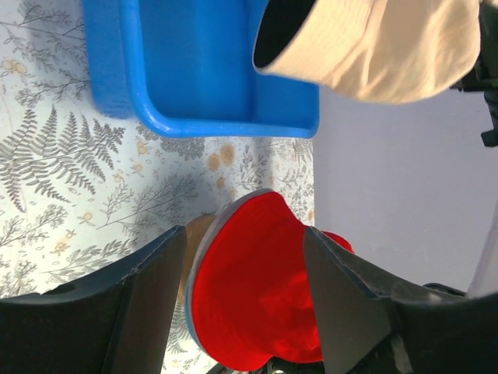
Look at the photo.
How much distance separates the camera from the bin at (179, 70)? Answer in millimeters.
About 446 mm.
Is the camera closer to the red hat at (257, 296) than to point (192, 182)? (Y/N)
Y.
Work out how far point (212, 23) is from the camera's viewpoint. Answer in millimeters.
About 500 mm.
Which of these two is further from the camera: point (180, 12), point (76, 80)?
Point (180, 12).
